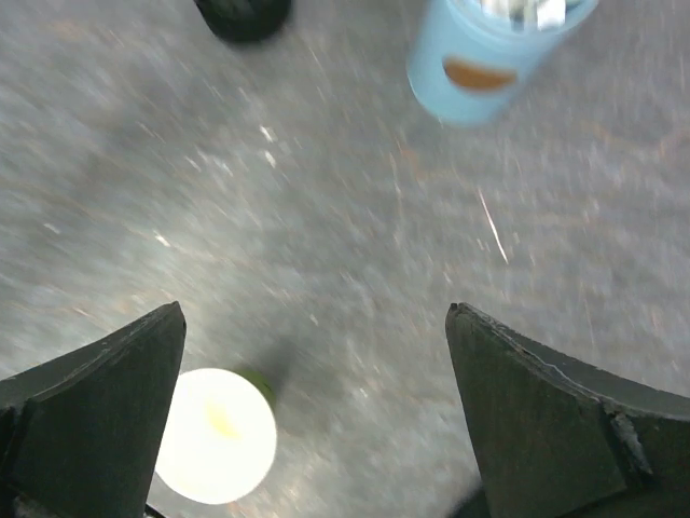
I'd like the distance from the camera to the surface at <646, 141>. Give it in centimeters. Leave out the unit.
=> 45.9
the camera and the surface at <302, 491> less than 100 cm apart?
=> yes
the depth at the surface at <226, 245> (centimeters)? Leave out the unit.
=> 43.7
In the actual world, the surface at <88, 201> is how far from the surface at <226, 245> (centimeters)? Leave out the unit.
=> 14.3
